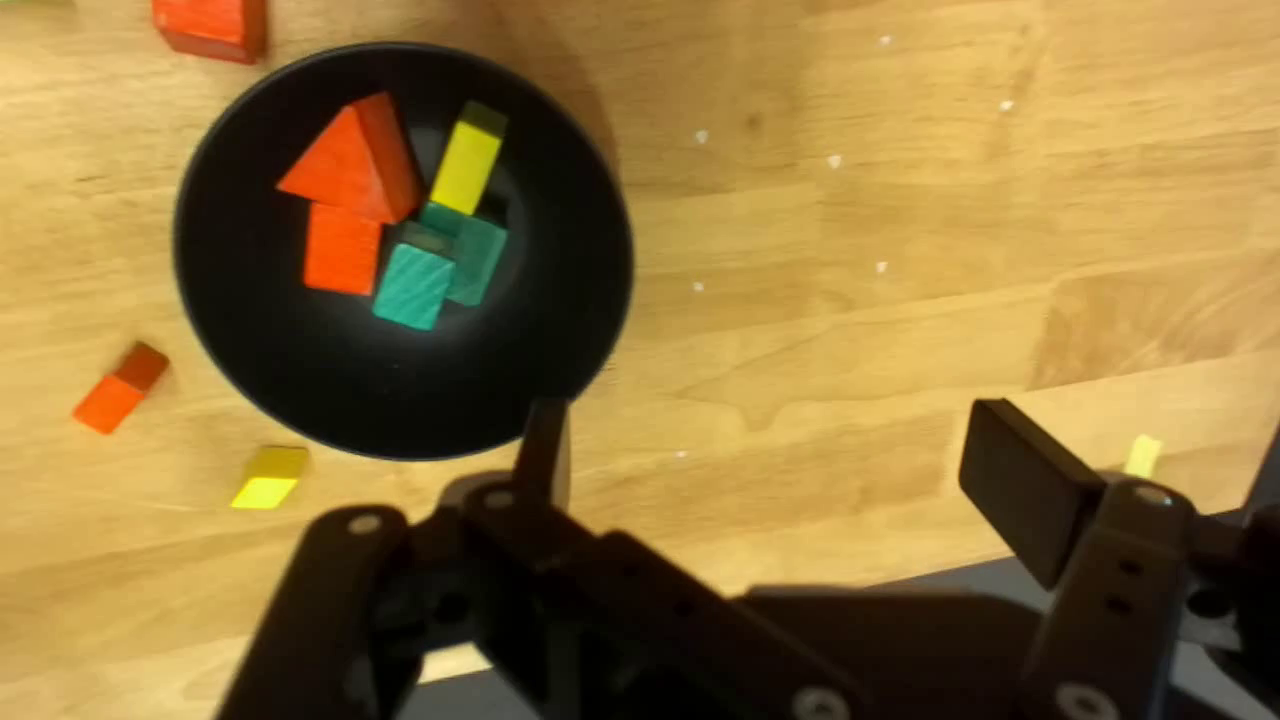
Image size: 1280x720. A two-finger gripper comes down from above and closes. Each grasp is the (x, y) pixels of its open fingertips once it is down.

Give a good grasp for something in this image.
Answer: [[86, 351], [172, 400]]

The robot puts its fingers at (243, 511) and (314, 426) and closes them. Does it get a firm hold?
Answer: Yes

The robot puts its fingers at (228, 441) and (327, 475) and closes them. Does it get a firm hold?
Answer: Yes

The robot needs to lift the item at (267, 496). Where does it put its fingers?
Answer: [[231, 450], [312, 483]]

